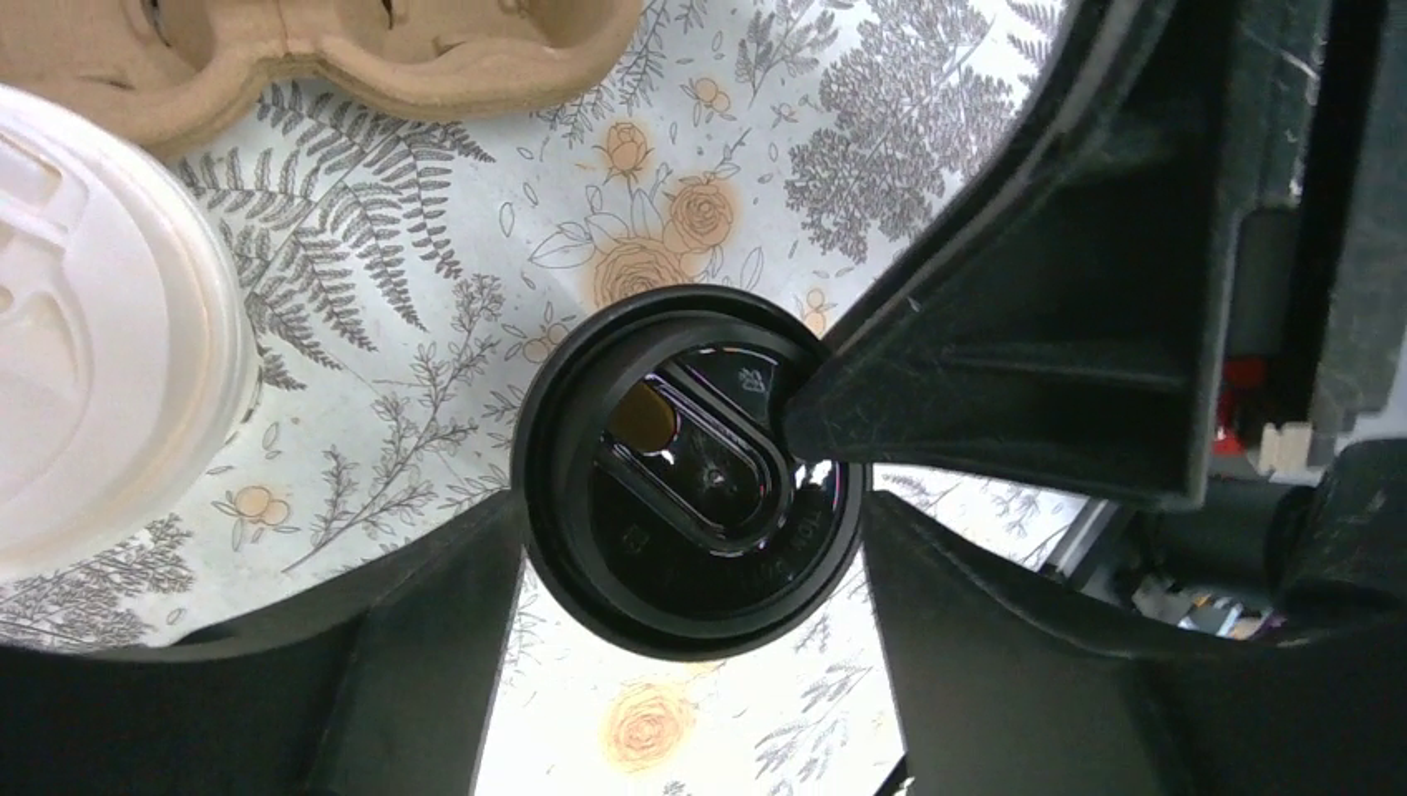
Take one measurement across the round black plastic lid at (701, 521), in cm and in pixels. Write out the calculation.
Real size ≈ 8.3 cm
Edge pixels: (625, 303), (746, 649)
Size in pixels = √((746 - 625)² + (649 - 303)²) = 367 px
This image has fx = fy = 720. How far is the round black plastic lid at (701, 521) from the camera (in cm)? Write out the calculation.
Depth = focal length × real size / size in pixels = 720 × 8.3 / 367 = 16.3 cm
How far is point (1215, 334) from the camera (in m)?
0.111
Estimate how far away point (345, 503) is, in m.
0.243
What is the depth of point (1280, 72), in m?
0.095
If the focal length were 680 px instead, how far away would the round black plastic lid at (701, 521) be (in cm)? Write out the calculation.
Depth = focal length × real size / size in pixels = 680 × 8.3 / 367 = 15.4 cm
